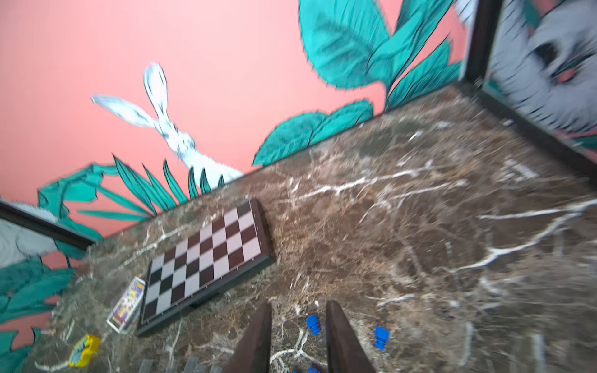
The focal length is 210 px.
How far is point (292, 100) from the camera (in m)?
0.478
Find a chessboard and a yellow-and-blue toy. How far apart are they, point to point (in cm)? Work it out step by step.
Chessboard: pixel (224, 254), depth ≈ 39.3 cm
Yellow-and-blue toy: pixel (85, 347), depth ≈ 42.3 cm
Difference in the image plane ≈ 34.8 cm
Depth difference = 42.3 - 39.3 = 3.0 cm
Straight-line distance = √(difference in the image plane² + depth difference²) = √(34.8² + 3.0²) = 34.9 cm
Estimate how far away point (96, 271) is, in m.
0.589
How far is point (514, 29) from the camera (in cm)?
37.0
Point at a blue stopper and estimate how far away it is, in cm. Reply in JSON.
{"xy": [312, 320], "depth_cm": 28.7}
